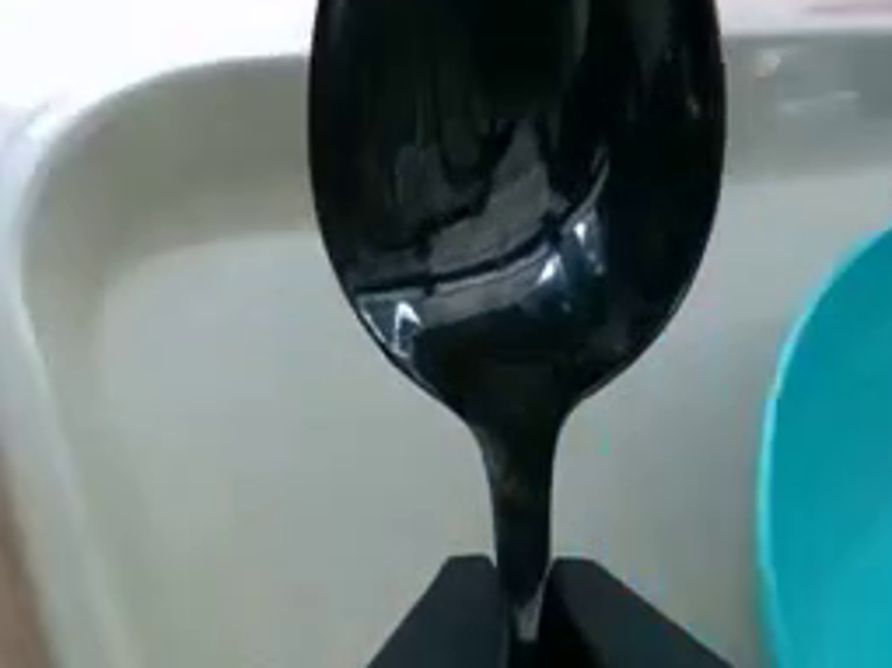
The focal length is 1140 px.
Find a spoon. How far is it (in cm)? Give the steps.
Position in the image: (515, 61)
Edges: (316, 211), (711, 211)
Size in pixels = 711 - 316 = 395 px
Physical size ≈ 3.4 cm
Distance from the camera = focal length × physical size / size in pixels = 1140 × 3.4 / 395 = 9.8 cm
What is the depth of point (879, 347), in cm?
23.3
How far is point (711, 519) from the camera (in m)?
0.219
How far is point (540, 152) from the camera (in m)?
0.096
